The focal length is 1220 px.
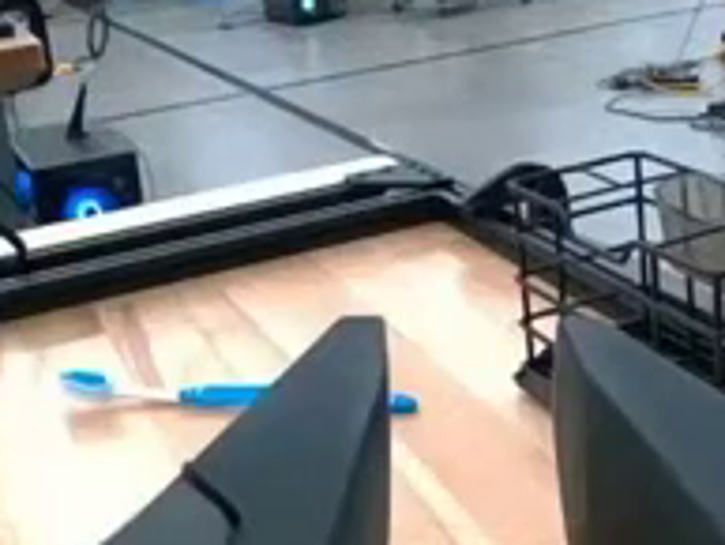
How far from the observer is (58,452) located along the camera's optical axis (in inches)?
22.78

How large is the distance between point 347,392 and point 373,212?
73.5cm

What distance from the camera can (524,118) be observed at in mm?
4386

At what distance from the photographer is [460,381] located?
59.7cm

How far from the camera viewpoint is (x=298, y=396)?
0.088 m

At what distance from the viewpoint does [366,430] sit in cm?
8.3

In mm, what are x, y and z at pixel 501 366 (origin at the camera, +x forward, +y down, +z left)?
(610, 45, -69)

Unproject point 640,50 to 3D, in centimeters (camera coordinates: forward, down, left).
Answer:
(516.7, -95.6, -119.5)

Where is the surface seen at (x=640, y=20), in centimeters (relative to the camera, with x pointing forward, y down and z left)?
(561.2, -118.1, -130.1)

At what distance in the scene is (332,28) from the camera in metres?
6.470

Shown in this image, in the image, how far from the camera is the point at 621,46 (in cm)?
520.6

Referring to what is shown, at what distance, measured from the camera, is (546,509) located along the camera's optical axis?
0.484 metres

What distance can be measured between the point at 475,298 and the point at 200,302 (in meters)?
0.170

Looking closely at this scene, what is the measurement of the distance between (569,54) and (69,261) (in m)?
4.678

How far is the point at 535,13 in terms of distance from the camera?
6.122 meters

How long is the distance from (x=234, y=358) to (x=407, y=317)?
9.8 cm
